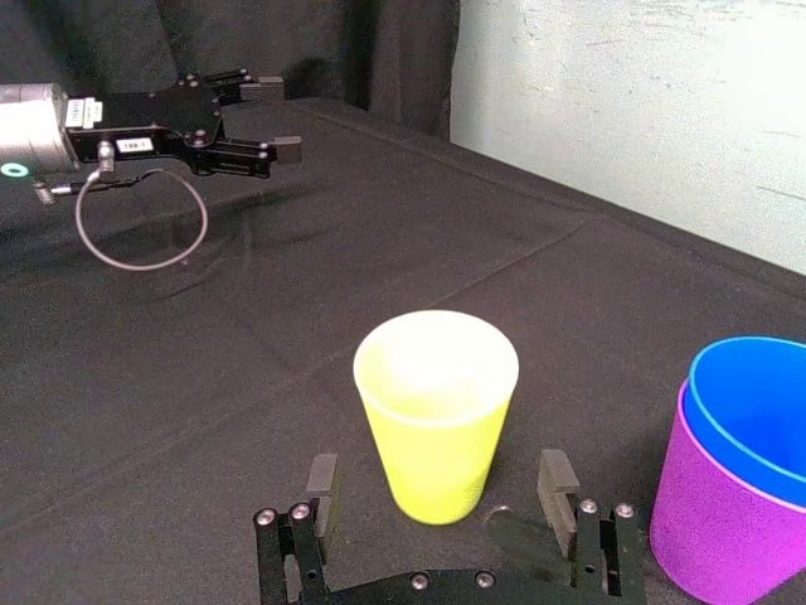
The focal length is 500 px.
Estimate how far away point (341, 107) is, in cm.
76.8
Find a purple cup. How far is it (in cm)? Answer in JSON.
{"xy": [715, 532], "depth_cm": 16.6}
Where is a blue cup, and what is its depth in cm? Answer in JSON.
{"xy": [754, 406], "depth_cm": 19.4}
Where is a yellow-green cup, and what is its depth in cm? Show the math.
Position in the image: (437, 409)
Opposite edges: (417, 311), (478, 501)
Size in pixels = sqrt((478 - 417)^2 + (501 - 311)^2) = 200 px
Real size: about 9.0 cm
Distance from the camera = focal length * real size / size in pixels = 500 * 9.0 / 200 = 22.5 cm
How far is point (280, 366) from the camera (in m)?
0.315
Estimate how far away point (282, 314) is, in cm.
35.8
